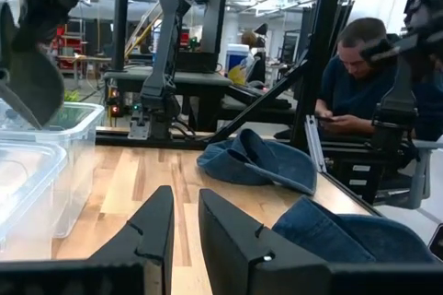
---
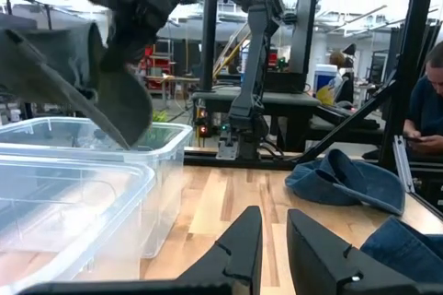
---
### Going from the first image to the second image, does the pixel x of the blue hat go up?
Yes.

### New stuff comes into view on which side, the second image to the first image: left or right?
Right.

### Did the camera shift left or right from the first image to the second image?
Left.

